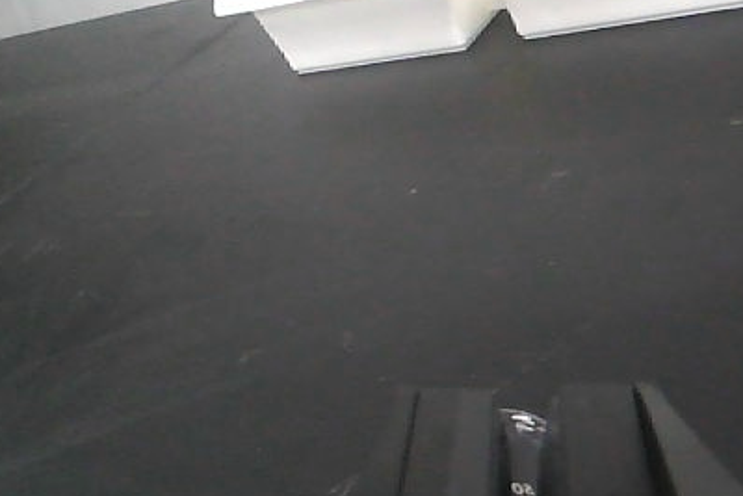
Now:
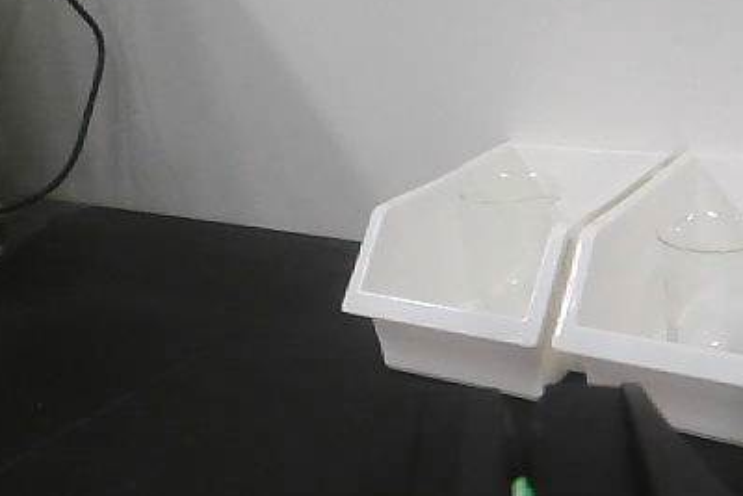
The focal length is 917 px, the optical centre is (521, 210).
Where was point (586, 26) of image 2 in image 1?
out of view
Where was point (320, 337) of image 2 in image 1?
[227, 69]
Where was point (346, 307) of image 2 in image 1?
[220, 9]
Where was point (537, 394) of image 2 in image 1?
[460, 44]
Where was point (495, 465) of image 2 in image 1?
on the gripper
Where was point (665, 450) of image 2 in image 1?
on the gripper
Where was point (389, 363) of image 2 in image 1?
[297, 67]
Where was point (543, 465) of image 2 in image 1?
on the gripper
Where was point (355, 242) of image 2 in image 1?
out of view
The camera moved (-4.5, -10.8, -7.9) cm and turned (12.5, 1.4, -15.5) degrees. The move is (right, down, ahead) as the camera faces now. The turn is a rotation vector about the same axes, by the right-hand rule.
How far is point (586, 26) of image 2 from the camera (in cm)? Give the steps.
Match in image 1: out of view, so can't triangulate
Estimated depth: about 72.0 cm
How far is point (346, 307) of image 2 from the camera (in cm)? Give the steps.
Match in image 1: (220, 9)
Lens distortion: small
Without the rotation = (220, 9) rotated by (-12.5, -1.4, 15.5) degrees = (242, 135)
Shift in y = 135 - 307 = -172 px
Pixels from centre = 135 - 210 = -75 px
Depth = (focal length * move down - pixels from centre * move ahead) / shift = (917 * (-10.8) - (-75) * (-7.9)) / (-172) = (-9903.6 - 592.5) / (-172) = -10496.1 / (-172) = 61.0 cm
